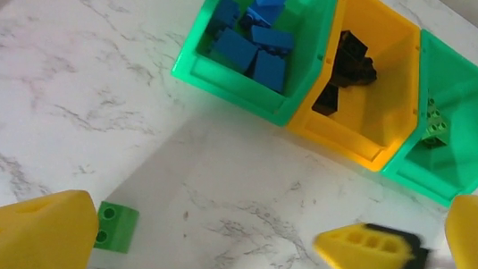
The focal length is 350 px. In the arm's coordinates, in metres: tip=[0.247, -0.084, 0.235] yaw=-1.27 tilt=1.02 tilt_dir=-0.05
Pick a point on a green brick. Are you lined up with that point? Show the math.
Green brick: at (115, 227)
Where the gripper would land if it went straight down: (135, 237)
Offset right in the image ≈ -0.019 m
Offset up in the image ≈ 0.006 m
Image right, in the arm's axes = (cos(yaw), sin(yaw)) = (cos(-1.27), sin(-1.27)) = (0.296, -0.955)
Image up, in the arm's axes = (-sin(yaw), cos(yaw)) = (0.955, 0.296)
Move = offset right * image right + offset up * image up = -0.019 * (0.296, -0.955) + 0.006 * (0.955, 0.296) = (0.000, 0.020) m
New position = tip + move = (0.247, -0.084) + (0.000, 0.020) = (0.247, -0.064) m
Distance to move = sqrt(0.000^2 + 0.020^2) = 0.02000 m
Lined up (within 0.02 m)? 0.02000 >= 0.02, so no
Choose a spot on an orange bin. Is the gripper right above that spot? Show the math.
Orange bin: at (380, 22)
Where the gripper would land if it went straight down: (135, 237)
Offset right in the image ≈ 0.234 m
Offset up in the image ≈ 0.248 m
Image right, in the arm's axes = (cos(yaw), sin(yaw)) = (cos(-1.27), sin(-1.27)) = (0.296, -0.955)
Image up, in the arm's axes = (-sin(yaw), cos(yaw)) = (0.955, 0.296)
Move = offset right * image right + offset up * image up = 0.234 * (0.296, -0.955) + 0.248 * (0.955, 0.296) = (0.306, -0.150) m
New position = tip + move = (0.247, -0.084) + (0.306, -0.150) = (0.553, -0.234) m
Distance to move = sqrt(0.306^2 + (-0.150)^2) = 0.341 m
Lined up (within 0.02 m)? 0.341 >= 0.02, so no
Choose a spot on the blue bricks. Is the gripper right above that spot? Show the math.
Blue bricks: at (251, 46)
Where the gripper would land if it went straight down: (135, 237)
Offset right in the image ≈ 0.079 m
Offset up in the image ≈ 0.183 m
Image right, in the arm's axes = (cos(yaw), sin(yaw)) = (cos(-1.27), sin(-1.27)) = (0.296, -0.955)
Image up, in the arm's axes = (-sin(yaw), cos(yaw)) = (0.955, 0.296)
Move = offset right * image right + offset up * image up = 0.079 * (0.296, -0.955) + 0.183 * (0.955, 0.296) = (0.198, -0.021) m
New position = tip + move = (0.247, -0.084) + (0.198, -0.021) = (0.445, -0.105) m
Distance to move = sqrt(0.198^2 + (-0.021)^2) = 0.199 m
Lined up (within 0.02 m)? 0.199 >= 0.02, so no
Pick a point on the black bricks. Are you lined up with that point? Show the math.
Black bricks: at (348, 68)
Where the gripper would land if it went straight down: (135, 237)
Offset right in the image ≈ 0.198 m
Offset up in the image ≈ 0.188 m
Image right, in the arm's axes = (cos(yaw), sin(yaw)) = (cos(-1.27), sin(-1.27)) = (0.296, -0.955)
Image up, in the arm's axes = (-sin(yaw), cos(yaw)) = (0.955, 0.296)
Move = offset right * image right + offset up * image up = 0.198 * (0.296, -0.955) + 0.188 * (0.955, 0.296) = (0.238, -0.133) m
New position = tip + move = (0.247, -0.084) + (0.238, -0.133) = (0.485, -0.217) m
Distance to move = sqrt(0.238^2 + (-0.133)^2) = 0.273 m
Lined up (within 0.02 m)? 0.273 >= 0.02, so no
